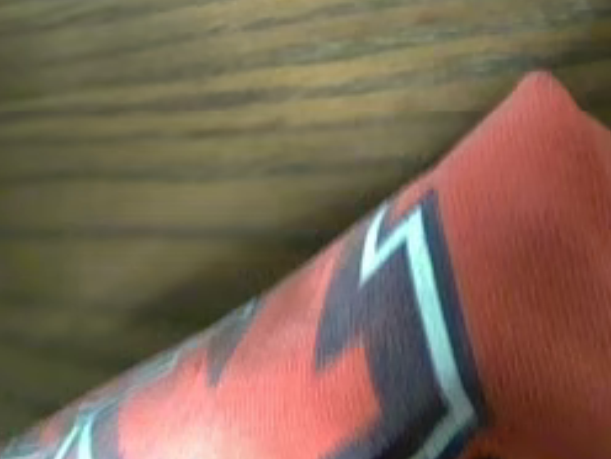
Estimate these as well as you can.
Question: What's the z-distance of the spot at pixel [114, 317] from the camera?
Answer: 17.7 cm

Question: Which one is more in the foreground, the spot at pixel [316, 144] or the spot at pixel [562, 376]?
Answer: the spot at pixel [562, 376]

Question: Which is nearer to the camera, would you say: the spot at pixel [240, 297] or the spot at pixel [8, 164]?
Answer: the spot at pixel [240, 297]

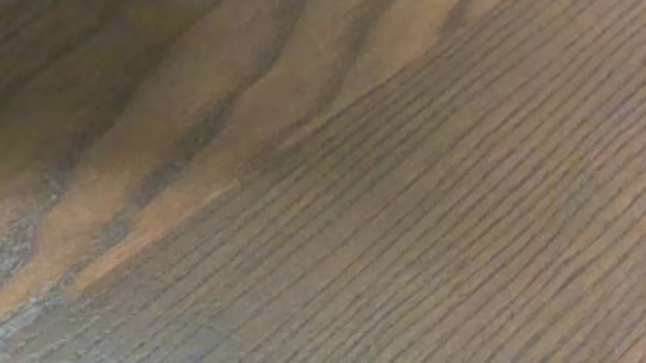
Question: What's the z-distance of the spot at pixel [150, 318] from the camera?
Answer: 19.9 cm

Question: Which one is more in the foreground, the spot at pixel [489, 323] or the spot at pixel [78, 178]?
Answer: the spot at pixel [78, 178]

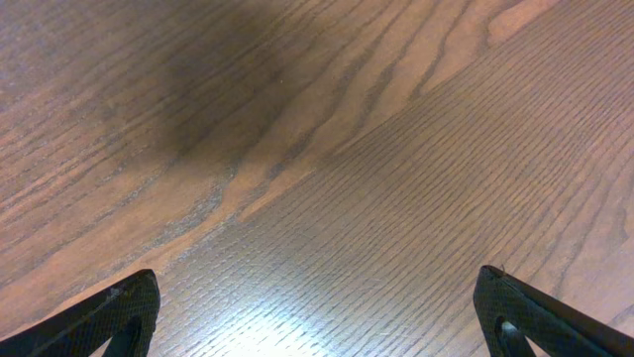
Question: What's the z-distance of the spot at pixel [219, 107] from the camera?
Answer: 20.5 cm

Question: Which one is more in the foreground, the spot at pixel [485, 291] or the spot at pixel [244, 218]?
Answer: the spot at pixel [485, 291]

